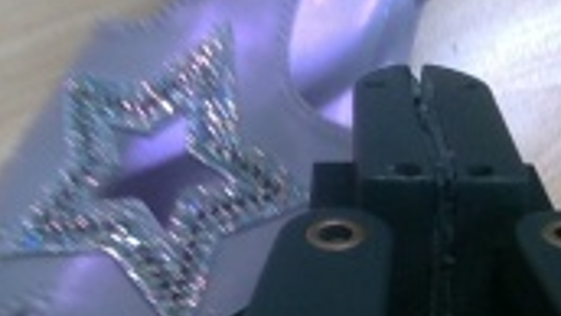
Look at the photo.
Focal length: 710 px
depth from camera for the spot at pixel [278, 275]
71 millimeters
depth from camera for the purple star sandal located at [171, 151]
127 millimeters
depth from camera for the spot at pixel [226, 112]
120 millimeters
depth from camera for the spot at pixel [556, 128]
178 millimeters
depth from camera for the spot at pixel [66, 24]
184 millimeters
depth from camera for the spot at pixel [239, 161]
116 millimeters
